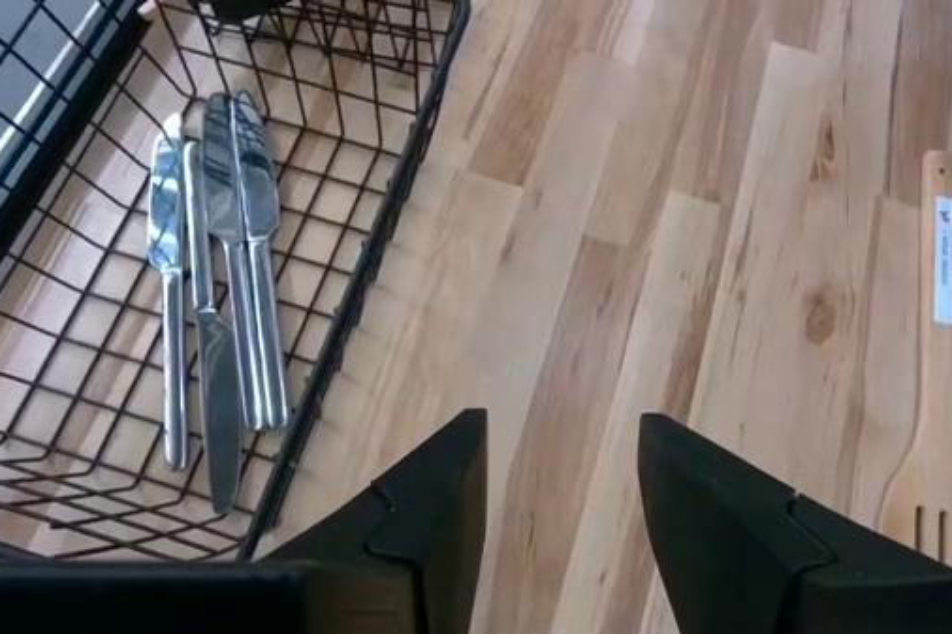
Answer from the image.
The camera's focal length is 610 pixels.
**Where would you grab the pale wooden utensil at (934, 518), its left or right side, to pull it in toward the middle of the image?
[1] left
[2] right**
1

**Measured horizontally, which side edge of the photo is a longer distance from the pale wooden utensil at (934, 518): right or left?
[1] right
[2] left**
2

